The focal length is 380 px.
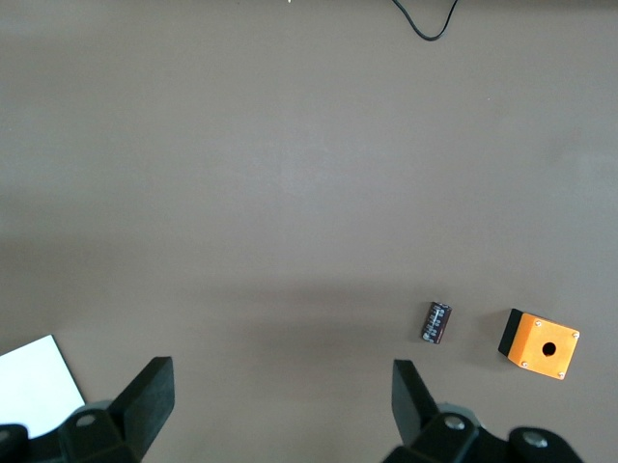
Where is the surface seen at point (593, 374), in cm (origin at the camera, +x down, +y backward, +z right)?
(23.7, -61.9, 47.1)

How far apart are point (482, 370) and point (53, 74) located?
33.32 inches

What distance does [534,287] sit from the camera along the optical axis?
610 millimetres

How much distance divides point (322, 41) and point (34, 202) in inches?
20.87

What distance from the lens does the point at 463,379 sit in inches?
24.39

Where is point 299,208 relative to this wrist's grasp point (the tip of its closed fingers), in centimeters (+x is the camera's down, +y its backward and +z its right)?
(-9.9, -43.8, -0.8)

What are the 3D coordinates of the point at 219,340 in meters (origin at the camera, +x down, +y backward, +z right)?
(0.178, -0.615, -0.151)

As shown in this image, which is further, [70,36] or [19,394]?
[70,36]

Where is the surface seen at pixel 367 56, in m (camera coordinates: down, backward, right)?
(-0.279, -0.587, 0.088)

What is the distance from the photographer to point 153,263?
60.7 cm

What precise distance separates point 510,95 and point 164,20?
56.1 centimetres

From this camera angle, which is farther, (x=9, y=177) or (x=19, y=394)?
(x=9, y=177)

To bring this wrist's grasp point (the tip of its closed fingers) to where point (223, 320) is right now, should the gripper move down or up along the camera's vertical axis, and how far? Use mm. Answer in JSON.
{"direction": "down", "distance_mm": 84}

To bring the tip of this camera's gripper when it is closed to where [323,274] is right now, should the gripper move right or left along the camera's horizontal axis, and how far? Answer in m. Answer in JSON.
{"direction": "right", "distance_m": 0.031}

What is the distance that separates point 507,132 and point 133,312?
2.209 ft

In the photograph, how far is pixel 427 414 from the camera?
113mm

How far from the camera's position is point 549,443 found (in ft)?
0.304

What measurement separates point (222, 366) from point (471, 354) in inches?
16.29

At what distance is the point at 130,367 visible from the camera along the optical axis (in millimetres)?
618

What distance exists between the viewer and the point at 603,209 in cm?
60.2

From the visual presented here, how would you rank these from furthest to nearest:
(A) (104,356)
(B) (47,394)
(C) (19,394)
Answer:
(A) (104,356), (B) (47,394), (C) (19,394)

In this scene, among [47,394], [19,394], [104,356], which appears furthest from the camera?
[104,356]

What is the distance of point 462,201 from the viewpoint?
601mm

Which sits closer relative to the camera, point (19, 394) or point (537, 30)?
point (19, 394)

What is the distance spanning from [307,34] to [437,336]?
0.518m

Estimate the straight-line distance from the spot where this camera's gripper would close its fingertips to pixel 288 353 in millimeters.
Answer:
474

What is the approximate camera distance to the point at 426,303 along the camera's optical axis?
24.08 inches
